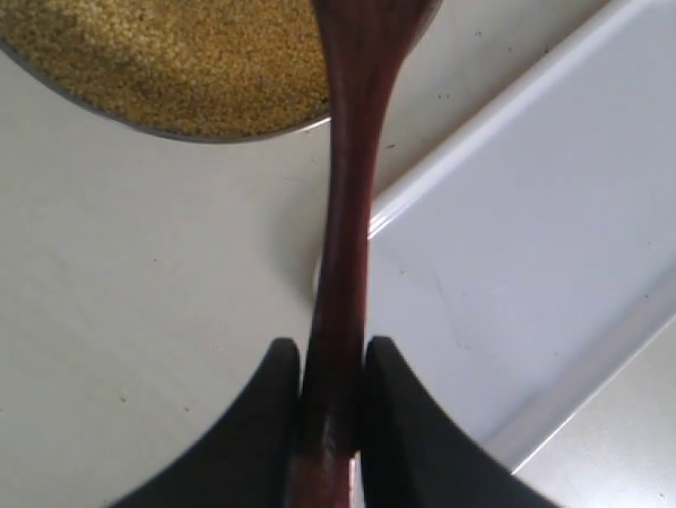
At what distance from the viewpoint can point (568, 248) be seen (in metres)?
0.322

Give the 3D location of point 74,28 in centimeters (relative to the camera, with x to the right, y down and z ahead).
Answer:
(-7.2, -6.1, 15.1)

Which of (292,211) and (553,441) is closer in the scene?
(292,211)

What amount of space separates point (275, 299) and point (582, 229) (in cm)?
18.4

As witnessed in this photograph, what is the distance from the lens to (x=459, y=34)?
0.260 meters

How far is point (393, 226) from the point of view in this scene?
0.899 feet

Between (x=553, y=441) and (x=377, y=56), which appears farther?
(x=553, y=441)

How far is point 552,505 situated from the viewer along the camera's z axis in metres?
0.066

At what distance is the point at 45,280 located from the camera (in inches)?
8.74

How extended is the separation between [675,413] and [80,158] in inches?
16.44

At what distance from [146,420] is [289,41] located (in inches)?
7.03

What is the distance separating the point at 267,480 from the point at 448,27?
23.7 cm

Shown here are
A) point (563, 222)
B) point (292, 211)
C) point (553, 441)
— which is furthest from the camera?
point (553, 441)

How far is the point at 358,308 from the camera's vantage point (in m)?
0.106

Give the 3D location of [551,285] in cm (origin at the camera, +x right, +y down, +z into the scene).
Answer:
(12.3, 1.8, 32.6)

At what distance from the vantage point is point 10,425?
23.3cm

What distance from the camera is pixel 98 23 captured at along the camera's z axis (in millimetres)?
151
